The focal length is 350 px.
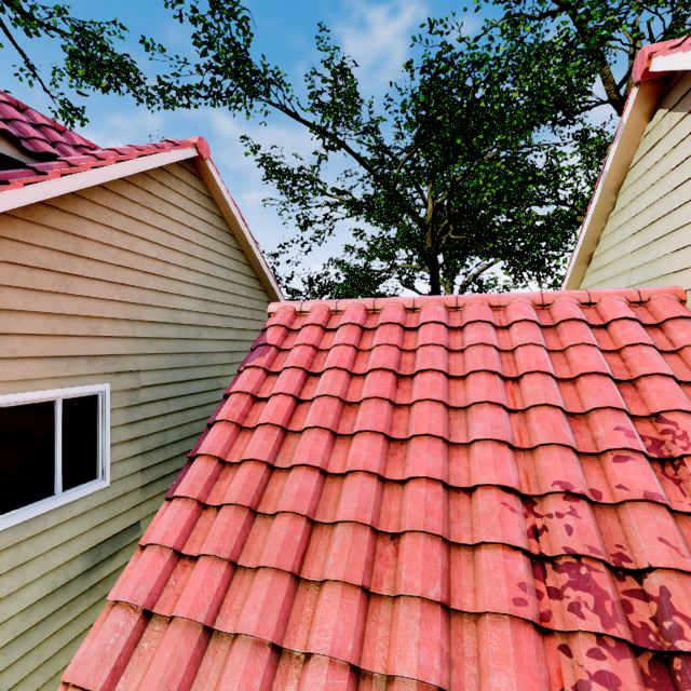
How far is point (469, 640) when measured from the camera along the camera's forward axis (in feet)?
7.28

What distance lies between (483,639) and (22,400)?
4840mm

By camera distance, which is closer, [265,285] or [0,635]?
[0,635]

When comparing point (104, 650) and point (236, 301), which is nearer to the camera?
point (104, 650)

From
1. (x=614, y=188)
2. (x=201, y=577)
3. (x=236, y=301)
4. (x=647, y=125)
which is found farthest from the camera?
(x=236, y=301)

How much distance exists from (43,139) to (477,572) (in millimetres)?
6545

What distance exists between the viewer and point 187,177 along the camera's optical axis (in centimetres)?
614

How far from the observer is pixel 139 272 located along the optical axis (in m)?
5.20

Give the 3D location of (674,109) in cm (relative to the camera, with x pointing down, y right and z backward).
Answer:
(-284, 396, -416)

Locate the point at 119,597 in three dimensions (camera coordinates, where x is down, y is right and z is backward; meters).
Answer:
(1.99, -1.79, -2.73)

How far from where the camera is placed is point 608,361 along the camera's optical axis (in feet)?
11.7

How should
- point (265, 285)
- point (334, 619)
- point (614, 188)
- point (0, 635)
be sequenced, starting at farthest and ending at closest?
1. point (265, 285)
2. point (614, 188)
3. point (0, 635)
4. point (334, 619)

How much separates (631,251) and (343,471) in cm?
530

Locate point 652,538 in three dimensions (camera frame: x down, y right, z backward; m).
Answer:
(1.31, 2.09, -2.35)

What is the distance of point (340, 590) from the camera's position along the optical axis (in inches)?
97.7

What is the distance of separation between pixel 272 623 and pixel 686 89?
22.1ft

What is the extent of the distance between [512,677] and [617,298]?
3.99 meters

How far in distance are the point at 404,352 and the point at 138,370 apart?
13.0 ft

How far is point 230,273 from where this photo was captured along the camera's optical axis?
7.38 metres

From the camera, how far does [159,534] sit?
3.03 m

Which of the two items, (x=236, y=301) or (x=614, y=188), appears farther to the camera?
(x=236, y=301)

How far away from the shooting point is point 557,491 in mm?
2670

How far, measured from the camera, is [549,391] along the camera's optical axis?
3.33m
